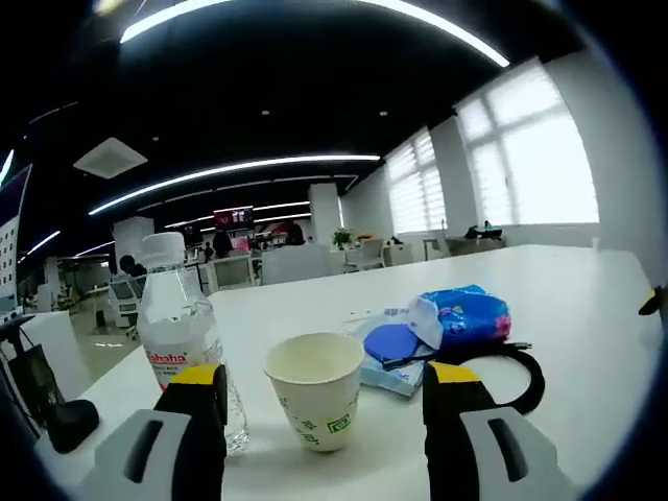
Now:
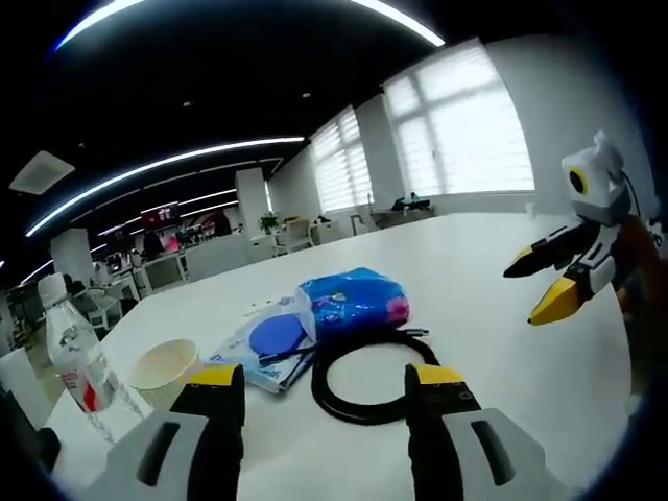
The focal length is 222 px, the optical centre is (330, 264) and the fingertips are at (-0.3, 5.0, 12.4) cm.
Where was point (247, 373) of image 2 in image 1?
[377, 375]
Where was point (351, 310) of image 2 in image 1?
[470, 322]
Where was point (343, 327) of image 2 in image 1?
[464, 337]
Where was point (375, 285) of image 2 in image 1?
[486, 301]
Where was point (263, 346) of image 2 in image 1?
[382, 351]
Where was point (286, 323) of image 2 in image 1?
[398, 331]
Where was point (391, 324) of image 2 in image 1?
[497, 339]
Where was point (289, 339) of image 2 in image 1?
[407, 346]
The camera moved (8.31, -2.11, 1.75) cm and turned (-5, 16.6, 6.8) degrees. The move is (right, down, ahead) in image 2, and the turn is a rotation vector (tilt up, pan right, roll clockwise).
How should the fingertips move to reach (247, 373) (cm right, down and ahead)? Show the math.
In image 1: (377, 375)
Lens distortion: too large to triangulate
Estimated depth ~ 19.9 cm
Right of the camera ~ -8.6 cm
Down from the camera ~ 11.2 cm
Offset = (right, down, depth) - fingertips = (-8.6, 11.2, 19.9) - (-0.3, 5.0, 12.4) = (-8.3, 6.2, 7.5) cm
Between the fingers? no
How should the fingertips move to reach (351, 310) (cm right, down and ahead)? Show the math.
In image 1: (470, 322)
Lens distortion: too large to triangulate
Estimated depth ~ 26.0 cm
Right of the camera = (x - centre x) * depth / focal length = (351 - 330) * 26.0 / 222 = 2.5 cm
Down from the camera = (y - centre y) * depth / focal length = (310 - 264) * 26.0 / 222 = 5.4 cm
Offset = (right, down, depth) - fingertips = (2.5, 5.4, 26.0) - (-0.3, 5.0, 12.4) = (2.8, 0.4, 13.6) cm
Between the fingers? no
